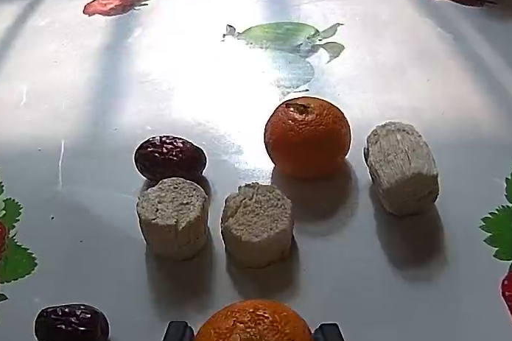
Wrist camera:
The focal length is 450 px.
Input: i need the depth for the date at (x=167, y=155)
a. 0.040 metres
b. 0.067 metres
c. 0.186 metres
d. 0.111 metres
Output: c.
Input: If you measured straight from the date at (x=167, y=155) to the big beige chunk at (x=257, y=215) with a ruler, what would you get?
a. 0.033 metres
b. 0.051 metres
Output: b.
Input: Hey, how wide's the big beige chunk at (x=257, y=215)?
a. 0.040 metres
b. 0.025 metres
Output: b.
